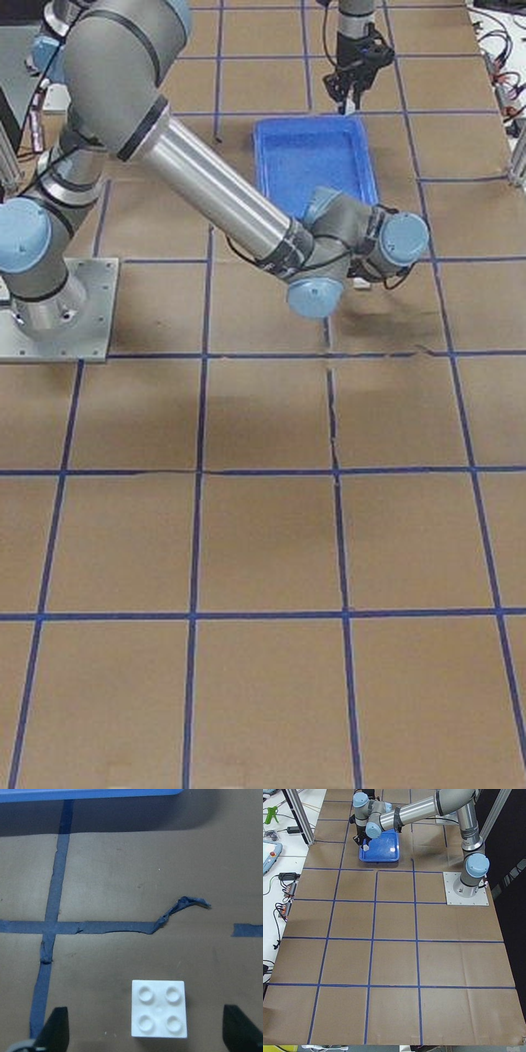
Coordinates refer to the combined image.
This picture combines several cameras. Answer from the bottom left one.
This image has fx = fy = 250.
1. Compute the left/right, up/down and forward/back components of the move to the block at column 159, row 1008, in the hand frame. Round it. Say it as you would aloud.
right by one centimetre, up by one centimetre, back by one centimetre
